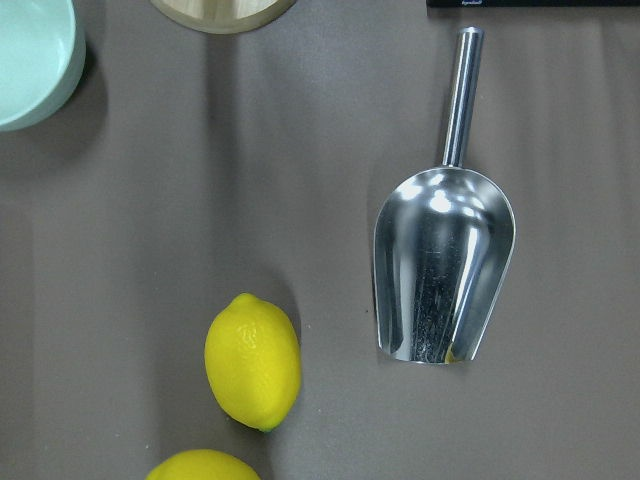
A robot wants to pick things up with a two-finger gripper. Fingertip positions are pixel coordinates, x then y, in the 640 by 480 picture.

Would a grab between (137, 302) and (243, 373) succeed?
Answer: No

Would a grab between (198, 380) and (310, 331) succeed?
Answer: Yes

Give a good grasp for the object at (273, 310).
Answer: [[202, 323], [309, 393]]

